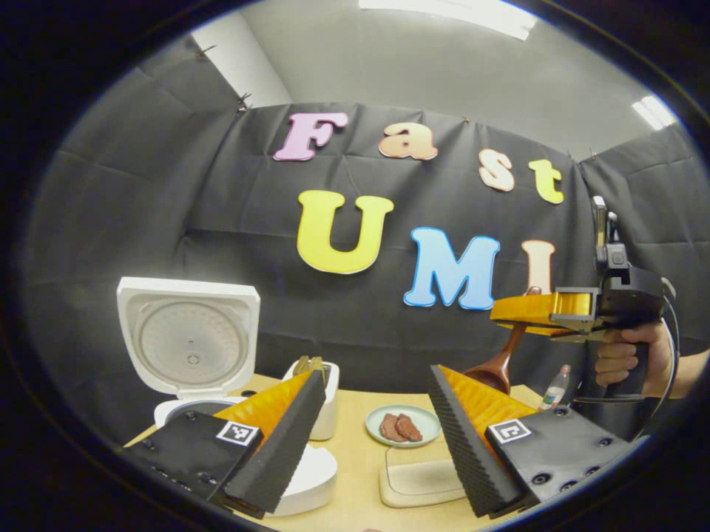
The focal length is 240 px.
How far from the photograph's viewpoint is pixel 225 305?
0.36 m

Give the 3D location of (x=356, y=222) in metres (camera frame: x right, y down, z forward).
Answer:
(0.003, -0.184, 0.873)

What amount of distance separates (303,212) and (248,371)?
66.3cm

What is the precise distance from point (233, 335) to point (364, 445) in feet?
1.46

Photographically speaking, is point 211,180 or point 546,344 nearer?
point 546,344

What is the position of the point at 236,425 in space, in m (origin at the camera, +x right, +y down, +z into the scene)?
(-0.050, 0.072, 0.065)

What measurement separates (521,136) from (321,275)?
1276mm

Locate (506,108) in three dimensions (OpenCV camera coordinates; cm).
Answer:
(126.3, -158.0, 128.5)

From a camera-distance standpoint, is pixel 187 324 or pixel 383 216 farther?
pixel 383 216

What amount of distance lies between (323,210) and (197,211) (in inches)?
23.08

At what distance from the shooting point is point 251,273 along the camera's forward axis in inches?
33.07

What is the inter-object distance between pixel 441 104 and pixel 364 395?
9.106 ft

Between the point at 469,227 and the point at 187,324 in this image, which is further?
the point at 469,227

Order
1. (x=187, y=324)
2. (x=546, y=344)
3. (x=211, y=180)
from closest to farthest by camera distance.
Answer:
(x=187, y=324) < (x=546, y=344) < (x=211, y=180)

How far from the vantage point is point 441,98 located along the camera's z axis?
1.77 metres

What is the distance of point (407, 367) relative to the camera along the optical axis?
0.80 metres

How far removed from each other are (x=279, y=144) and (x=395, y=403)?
1295 mm

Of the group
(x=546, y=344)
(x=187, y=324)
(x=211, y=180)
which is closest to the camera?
(x=187, y=324)

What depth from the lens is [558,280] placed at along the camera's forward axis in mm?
760

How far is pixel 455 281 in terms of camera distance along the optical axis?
2.659 ft

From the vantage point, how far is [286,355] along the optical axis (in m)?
0.81

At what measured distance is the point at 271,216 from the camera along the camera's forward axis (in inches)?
34.40

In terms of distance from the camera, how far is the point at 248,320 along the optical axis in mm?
391
